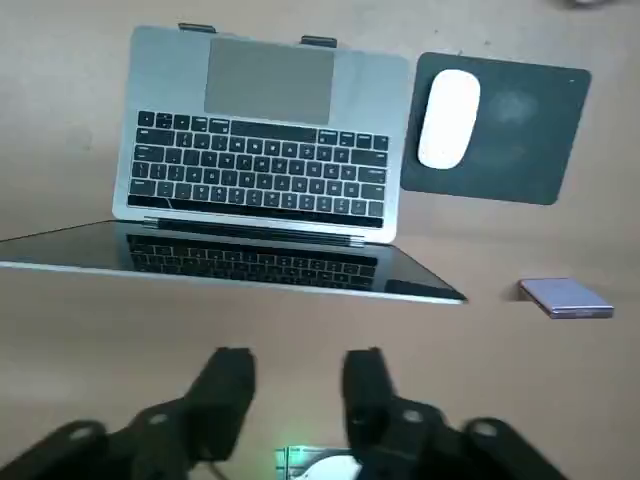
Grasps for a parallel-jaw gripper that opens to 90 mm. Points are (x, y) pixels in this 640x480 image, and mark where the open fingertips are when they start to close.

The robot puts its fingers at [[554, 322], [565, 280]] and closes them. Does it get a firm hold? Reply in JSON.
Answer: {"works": true}

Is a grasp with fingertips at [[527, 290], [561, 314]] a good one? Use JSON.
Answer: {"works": false, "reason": "slips"}

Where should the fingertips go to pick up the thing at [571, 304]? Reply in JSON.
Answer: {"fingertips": [[531, 307], [603, 293]]}

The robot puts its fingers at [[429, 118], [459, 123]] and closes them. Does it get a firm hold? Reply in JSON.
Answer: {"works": false, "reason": "too_narrow"}

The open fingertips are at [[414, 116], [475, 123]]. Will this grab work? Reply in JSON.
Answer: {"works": true}

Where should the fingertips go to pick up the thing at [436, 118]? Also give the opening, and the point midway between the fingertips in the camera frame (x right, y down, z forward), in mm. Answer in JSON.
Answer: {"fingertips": [[413, 115], [476, 126]], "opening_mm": 79, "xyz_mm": [147, -149, 466]}

